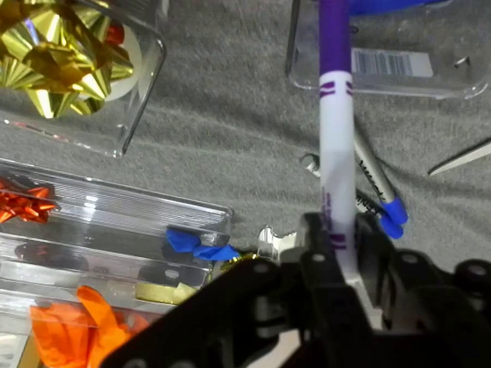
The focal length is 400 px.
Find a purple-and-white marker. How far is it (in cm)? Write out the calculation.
Location: (337, 127)
Opposite edges: (320, 141), (353, 140)
Apparent span = √((353 − 320)² + (141 − 140)²) = 33 px
Physical span ≈ 1.3 cm
Depth = focal length × physical span / apparent span = 400 × 1.3 / 33 = 15.8 cm
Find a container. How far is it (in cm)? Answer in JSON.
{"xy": [431, 48], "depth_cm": 22.3}
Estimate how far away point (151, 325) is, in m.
0.096
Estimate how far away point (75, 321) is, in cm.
47.9
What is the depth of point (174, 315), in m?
0.098
